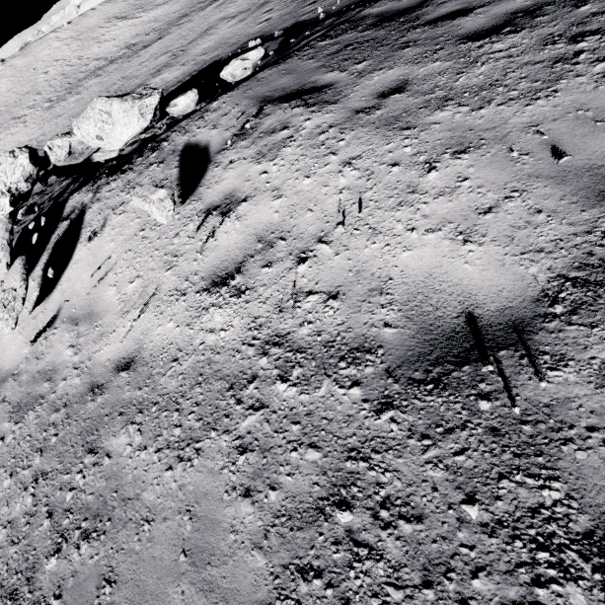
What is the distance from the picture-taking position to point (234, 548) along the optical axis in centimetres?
184

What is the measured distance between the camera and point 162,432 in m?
2.54

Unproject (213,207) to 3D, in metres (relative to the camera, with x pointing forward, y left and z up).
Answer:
(3.80, 1.08, 1.15)

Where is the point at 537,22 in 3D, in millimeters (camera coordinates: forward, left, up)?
(3433, -2556, 3055)

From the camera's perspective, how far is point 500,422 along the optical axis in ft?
5.43

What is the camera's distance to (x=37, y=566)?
91.2 inches

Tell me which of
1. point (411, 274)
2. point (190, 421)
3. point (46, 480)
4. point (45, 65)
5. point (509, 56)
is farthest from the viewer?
point (45, 65)

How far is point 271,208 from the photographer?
131 inches

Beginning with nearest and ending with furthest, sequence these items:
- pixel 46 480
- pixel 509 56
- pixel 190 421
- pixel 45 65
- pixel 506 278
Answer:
1. pixel 506 278
2. pixel 190 421
3. pixel 46 480
4. pixel 509 56
5. pixel 45 65

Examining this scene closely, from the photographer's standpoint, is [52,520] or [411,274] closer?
[411,274]

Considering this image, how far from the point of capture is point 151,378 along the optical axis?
9.76 ft

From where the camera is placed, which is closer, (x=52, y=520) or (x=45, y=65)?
(x=52, y=520)

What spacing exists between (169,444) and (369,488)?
5.16 feet

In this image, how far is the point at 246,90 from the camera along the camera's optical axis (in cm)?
488

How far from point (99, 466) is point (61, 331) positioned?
2308 millimetres

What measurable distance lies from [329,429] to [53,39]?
82.0 m

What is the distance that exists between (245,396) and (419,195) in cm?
212

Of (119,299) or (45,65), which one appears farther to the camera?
(45,65)

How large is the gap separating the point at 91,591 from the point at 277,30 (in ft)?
92.3

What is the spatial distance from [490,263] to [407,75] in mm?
2788

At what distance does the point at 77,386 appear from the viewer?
11.2 feet

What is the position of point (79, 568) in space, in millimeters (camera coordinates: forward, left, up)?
(2163, 1526, -1819)

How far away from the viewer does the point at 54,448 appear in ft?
9.77
